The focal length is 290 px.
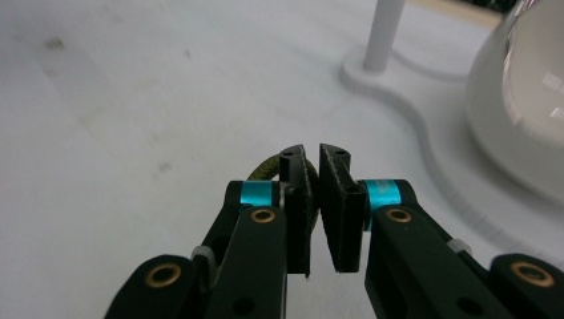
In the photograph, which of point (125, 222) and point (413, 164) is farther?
point (413, 164)

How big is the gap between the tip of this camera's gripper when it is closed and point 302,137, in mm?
119

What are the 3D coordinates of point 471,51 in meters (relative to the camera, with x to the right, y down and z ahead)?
(0.193, -0.110, 0.291)

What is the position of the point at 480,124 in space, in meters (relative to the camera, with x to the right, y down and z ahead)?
(0.118, -0.021, 0.170)

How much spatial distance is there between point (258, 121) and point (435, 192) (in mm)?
142

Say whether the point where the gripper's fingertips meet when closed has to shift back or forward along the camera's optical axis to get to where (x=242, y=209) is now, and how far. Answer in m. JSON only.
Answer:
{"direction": "back", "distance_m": 0.032}

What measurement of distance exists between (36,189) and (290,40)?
0.26 metres

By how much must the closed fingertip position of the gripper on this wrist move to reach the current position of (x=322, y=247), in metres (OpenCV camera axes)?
(0.016, 0.047, 0.063)

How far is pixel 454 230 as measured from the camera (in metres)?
0.18

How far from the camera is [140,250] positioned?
17.7 cm

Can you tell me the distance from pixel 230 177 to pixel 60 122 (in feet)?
0.54

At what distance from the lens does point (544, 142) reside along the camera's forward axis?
13.3 centimetres

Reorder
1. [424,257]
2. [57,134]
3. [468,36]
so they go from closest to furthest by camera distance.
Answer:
[424,257], [57,134], [468,36]

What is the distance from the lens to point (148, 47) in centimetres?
31.3

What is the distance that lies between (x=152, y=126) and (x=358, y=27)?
24.3 cm

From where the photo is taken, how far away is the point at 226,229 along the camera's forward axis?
72 mm

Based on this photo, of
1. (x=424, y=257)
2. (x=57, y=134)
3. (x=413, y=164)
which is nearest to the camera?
(x=424, y=257)

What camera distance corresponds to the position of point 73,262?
0.569 feet

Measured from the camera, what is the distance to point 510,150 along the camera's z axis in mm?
153

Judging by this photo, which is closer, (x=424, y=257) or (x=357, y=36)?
(x=424, y=257)

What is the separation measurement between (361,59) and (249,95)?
108mm

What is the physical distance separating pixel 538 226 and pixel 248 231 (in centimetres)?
18.8

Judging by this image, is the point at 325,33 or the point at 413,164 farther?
the point at 325,33

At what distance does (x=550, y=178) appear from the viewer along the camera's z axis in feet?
0.47

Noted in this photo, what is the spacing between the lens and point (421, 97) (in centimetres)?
23.1

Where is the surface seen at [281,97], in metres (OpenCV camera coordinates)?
(0.000, -0.054, 0.257)

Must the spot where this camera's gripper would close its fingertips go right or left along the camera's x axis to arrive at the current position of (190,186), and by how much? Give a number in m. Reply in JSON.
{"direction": "left", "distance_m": 0.073}
